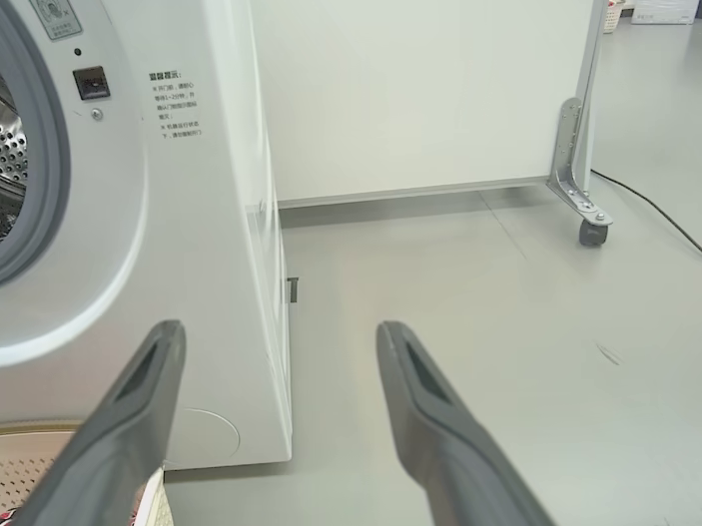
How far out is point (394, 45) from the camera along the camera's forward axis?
91.8cm

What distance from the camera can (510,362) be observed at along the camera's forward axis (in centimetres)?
70.4

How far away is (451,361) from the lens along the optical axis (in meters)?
0.707

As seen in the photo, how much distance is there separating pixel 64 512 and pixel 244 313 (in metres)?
0.365

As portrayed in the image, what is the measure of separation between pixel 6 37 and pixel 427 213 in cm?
91.7

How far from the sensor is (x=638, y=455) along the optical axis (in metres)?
0.567

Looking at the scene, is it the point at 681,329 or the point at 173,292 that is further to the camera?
the point at 681,329

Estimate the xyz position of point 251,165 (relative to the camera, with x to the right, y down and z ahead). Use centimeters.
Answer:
(-8.9, -8.6, 43.9)

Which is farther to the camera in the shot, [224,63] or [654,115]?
[654,115]

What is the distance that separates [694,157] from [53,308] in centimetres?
138.9

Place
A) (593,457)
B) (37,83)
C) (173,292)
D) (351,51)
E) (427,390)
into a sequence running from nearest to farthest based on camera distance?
(427,390) < (37,83) < (173,292) < (593,457) < (351,51)

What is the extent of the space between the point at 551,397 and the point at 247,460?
388 millimetres

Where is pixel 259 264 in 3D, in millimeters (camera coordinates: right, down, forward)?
(-81, 1, 425)

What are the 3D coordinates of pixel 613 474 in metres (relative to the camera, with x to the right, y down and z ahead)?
(0.278, 0.226, 0.546)

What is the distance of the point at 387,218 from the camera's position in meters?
1.123

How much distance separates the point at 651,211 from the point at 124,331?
1.035 metres

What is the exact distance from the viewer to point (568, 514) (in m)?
0.503

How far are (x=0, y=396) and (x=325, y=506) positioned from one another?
0.356 meters

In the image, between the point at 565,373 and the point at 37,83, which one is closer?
the point at 37,83

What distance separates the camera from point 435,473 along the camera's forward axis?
7.7 cm

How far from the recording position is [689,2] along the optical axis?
2904 millimetres

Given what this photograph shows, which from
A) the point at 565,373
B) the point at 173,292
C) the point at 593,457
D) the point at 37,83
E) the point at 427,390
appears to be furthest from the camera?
the point at 565,373

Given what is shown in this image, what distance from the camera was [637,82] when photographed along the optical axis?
188.9 cm
